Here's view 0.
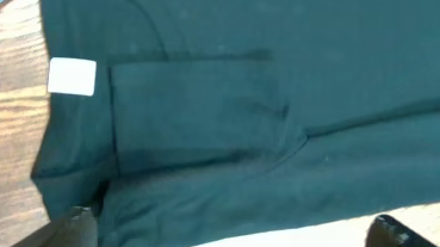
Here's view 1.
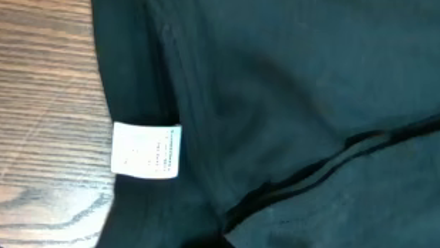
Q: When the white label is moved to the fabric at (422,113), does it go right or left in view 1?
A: Right
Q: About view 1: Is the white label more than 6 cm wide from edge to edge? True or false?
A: False
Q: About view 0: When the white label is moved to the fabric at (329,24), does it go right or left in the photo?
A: Right
